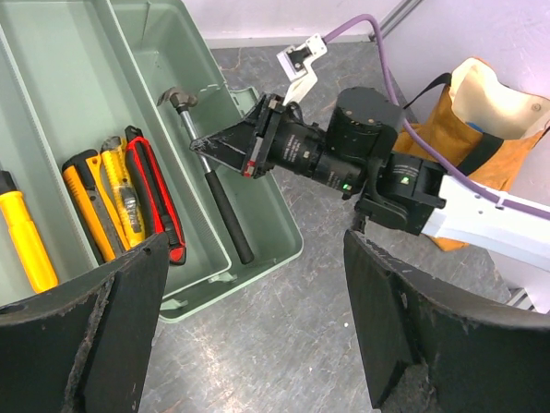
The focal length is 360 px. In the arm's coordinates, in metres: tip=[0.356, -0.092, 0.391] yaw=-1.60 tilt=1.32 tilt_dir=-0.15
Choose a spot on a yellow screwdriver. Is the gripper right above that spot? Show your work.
Yellow screwdriver: pixel (19, 227)
Spot straight below the gripper: (137, 320)
Error right in the image ≈ -0.114 m
Error up in the image ≈ 0.043 m
Image right, in the arm's axes = (cos(yaw), sin(yaw)) = (cos(-1.60), sin(-1.60)) = (-0.029, -1.000)
Image up, in the arm's axes = (-sin(yaw), cos(yaw)) = (1.000, -0.029)
Move = error right * image right + error up * image up = -0.114 * (-0.029, -1.000) + 0.043 * (1.000, -0.029) = (0.046, 0.113) m
Target = tip + move = (0.356, -0.092) + (0.046, 0.113) = (0.402, 0.021) m
Distance to move = sqrt(0.046^2 + 0.113^2) = 0.122 m
Lined up (within 0.02 m)? 0.122 >= 0.02, so no
